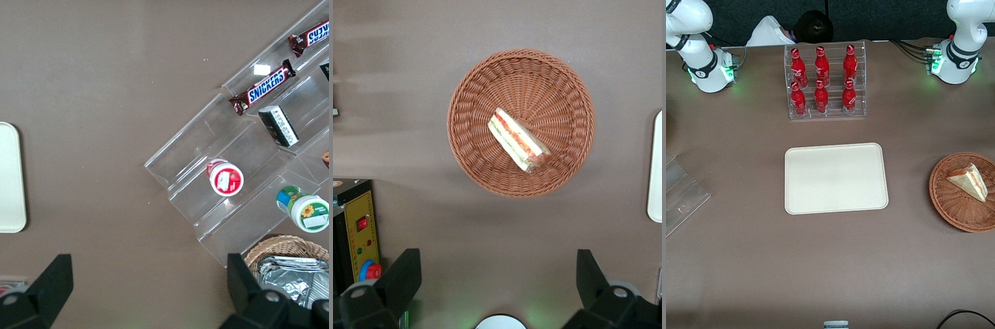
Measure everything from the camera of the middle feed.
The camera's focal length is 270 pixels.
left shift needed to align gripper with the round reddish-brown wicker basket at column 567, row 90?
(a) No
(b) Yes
a
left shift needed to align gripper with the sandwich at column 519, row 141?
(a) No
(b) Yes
a
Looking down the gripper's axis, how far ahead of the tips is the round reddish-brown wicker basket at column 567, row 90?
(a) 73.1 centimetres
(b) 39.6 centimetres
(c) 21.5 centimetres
b
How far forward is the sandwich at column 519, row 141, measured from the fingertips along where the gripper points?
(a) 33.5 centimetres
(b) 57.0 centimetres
a
